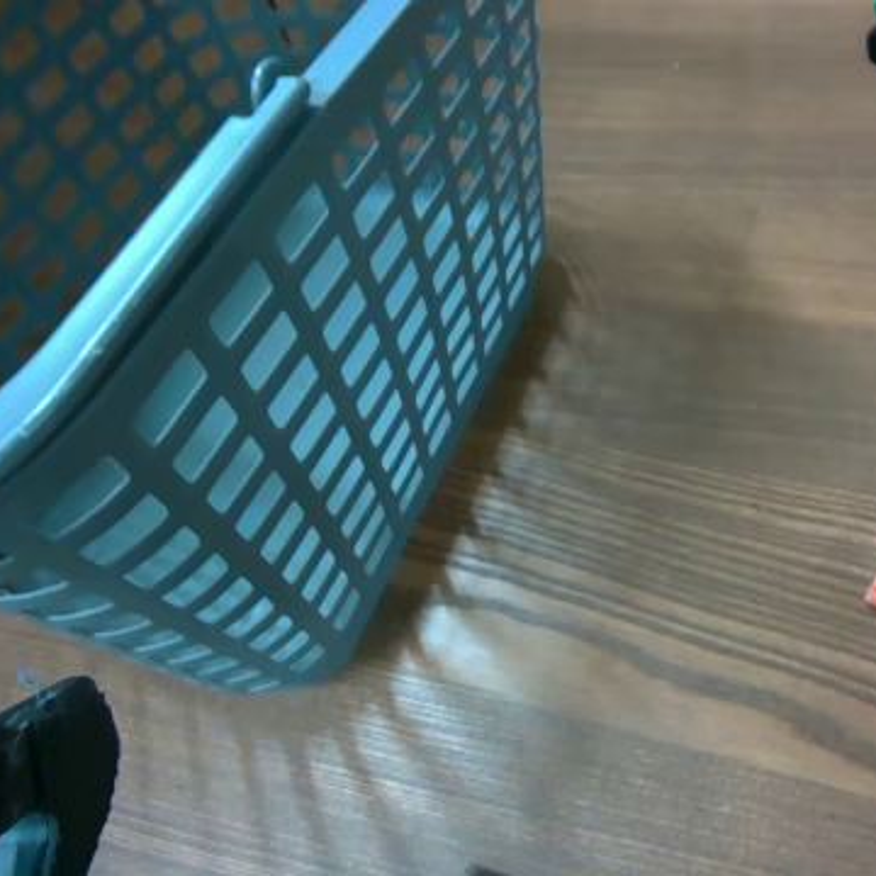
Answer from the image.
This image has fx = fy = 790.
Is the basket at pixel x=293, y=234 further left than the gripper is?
Yes.
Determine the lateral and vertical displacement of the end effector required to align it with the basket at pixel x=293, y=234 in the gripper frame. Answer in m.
0.073 metres to the left; 0.021 metres up.
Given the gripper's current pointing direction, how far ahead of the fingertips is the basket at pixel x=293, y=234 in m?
Around 0.180 metres.
